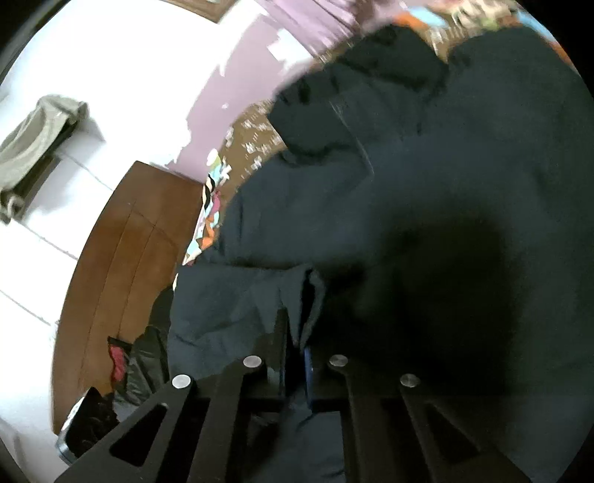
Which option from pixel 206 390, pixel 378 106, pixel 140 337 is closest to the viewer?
pixel 206 390

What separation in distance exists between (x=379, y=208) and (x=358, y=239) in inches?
1.27

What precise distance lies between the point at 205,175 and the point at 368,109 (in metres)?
1.233

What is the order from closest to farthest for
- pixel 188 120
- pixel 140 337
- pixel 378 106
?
1. pixel 378 106
2. pixel 140 337
3. pixel 188 120

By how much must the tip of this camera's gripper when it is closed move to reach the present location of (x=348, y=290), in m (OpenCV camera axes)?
(0.041, -0.014, 0.040)

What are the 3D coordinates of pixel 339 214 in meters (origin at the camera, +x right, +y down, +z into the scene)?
(0.044, -0.042, 0.207)

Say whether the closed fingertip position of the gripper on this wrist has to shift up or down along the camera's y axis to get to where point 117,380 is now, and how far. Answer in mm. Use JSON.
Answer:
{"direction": "down", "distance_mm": 410}

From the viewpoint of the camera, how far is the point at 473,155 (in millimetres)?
122

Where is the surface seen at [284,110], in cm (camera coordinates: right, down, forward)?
(-1.0, -18.4, 23.9)

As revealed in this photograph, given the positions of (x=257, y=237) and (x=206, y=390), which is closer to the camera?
(x=206, y=390)

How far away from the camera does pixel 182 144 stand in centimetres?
101.6

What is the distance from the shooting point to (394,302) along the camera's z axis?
14.2 centimetres

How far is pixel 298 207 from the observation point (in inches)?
9.92

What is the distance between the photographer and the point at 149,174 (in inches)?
39.83

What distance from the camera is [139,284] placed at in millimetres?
833

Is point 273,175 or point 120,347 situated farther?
point 120,347

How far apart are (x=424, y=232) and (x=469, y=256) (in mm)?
40

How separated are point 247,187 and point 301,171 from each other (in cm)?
10.4

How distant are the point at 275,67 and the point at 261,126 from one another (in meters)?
0.396

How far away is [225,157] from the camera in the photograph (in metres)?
0.726

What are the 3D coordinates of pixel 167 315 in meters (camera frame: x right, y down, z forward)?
(-0.429, 0.193, 0.691)

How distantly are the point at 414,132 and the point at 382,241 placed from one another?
124 millimetres

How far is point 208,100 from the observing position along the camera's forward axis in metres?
0.809

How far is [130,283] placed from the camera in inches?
31.69

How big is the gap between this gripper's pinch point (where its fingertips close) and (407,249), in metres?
0.096

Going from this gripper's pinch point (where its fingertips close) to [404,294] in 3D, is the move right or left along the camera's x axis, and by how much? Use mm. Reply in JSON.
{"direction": "right", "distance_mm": 74}

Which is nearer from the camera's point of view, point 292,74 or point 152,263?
point 292,74
